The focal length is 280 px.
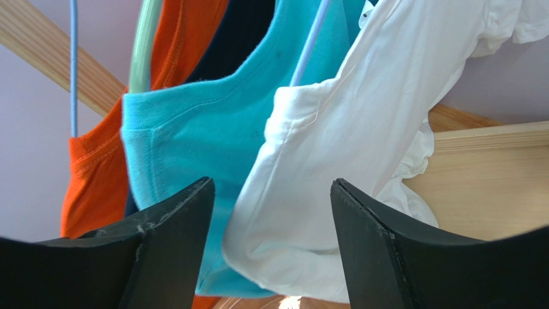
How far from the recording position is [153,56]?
0.26m

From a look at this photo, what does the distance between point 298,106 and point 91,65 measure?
0.30 meters

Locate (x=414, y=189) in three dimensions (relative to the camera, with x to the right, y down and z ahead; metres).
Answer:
(0.249, 0.063, 0.477)

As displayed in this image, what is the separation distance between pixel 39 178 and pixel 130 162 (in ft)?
1.27

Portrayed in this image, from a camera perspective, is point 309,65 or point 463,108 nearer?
point 309,65

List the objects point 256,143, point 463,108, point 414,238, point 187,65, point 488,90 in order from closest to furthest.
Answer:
point 414,238 < point 256,143 < point 187,65 < point 488,90 < point 463,108

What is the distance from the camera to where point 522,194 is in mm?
409

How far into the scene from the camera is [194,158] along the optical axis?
164 mm

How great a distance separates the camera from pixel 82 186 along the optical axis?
0.726ft

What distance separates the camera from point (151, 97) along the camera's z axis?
0.14 meters

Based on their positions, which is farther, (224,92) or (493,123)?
(493,123)

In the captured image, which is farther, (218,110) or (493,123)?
(493,123)

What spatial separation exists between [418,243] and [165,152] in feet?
0.42

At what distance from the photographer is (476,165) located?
45.7 cm

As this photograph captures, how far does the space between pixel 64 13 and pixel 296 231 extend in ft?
1.12

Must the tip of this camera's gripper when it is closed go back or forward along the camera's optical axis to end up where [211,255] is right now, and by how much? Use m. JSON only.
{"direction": "forward", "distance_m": 0.046}

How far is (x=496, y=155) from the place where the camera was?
453mm

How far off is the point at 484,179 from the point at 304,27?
429mm

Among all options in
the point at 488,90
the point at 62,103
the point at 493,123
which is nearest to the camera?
the point at 62,103

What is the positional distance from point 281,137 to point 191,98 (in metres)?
0.06

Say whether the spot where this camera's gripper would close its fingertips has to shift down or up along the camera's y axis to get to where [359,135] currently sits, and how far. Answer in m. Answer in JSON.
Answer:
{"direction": "up", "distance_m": 0.027}

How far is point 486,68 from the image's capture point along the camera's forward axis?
43.4 centimetres

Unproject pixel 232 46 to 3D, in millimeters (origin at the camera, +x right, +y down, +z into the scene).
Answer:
(-29, -80, 207)

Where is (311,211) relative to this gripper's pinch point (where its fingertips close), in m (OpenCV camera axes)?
(0.023, 0.016, 0.008)

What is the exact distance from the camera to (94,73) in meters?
0.31

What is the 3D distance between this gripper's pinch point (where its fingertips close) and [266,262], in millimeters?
44

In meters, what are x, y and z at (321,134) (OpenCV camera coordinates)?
(0.025, -0.010, 0.139)
